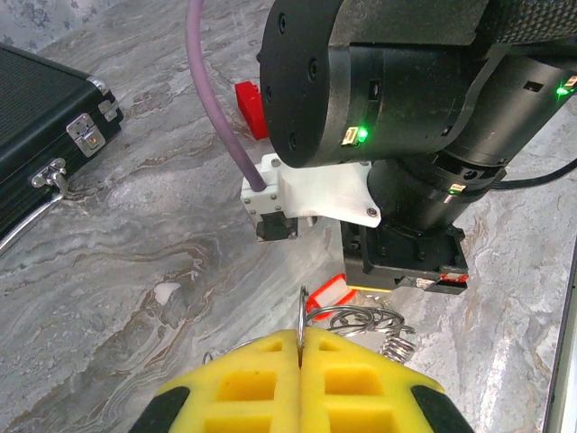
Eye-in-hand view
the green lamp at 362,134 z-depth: 11cm
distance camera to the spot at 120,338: 28cm
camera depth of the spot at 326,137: 11cm
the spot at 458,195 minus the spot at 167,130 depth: -24cm
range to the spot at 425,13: 10cm
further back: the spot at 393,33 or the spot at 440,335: The spot at 440,335
